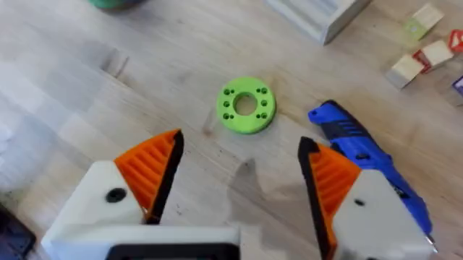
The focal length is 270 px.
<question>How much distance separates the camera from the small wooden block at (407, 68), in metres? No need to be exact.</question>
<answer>0.36 metres</answer>
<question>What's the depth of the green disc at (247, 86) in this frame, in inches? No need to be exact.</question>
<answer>16 inches</answer>
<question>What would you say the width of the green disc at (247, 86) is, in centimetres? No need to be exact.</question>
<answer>9 centimetres</answer>
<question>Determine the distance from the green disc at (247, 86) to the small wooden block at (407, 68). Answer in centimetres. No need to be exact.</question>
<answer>22 centimetres</answer>
